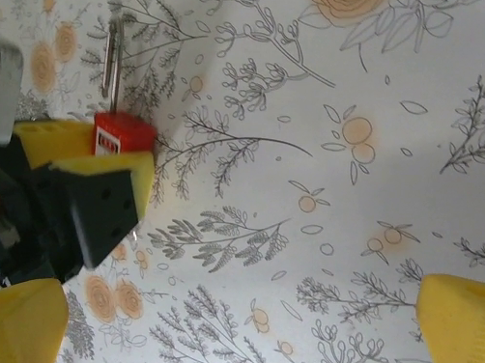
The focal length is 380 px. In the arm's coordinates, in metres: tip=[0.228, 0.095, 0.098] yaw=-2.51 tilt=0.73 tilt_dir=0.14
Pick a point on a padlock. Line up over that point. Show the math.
Padlock: pixel (120, 132)
Going straight down, the gripper lands at: (365, 213)
Offset right in the picture ≈ -0.137 m
Offset up in the picture ≈ 0.033 m
Picture right, in the arm's axes = (cos(yaw), sin(yaw)) = (cos(-2.51), sin(-2.51)) = (-0.807, -0.590)
Picture up, in the arm's axes = (-sin(yaw), cos(yaw)) = (0.590, -0.807)
Move = offset right × picture right + offset up × picture up = -0.137 × (-0.807, -0.590) + 0.033 × (0.590, -0.807) = (0.130, 0.054) m
Goal = tip + move = (0.228, 0.095) + (0.130, 0.054) = (0.358, 0.149) m
Length of the move = √(0.130² + 0.054²) = 0.141 m
Lined up already (within 0.02 m)? 0.141 ≥ 0.02, so no
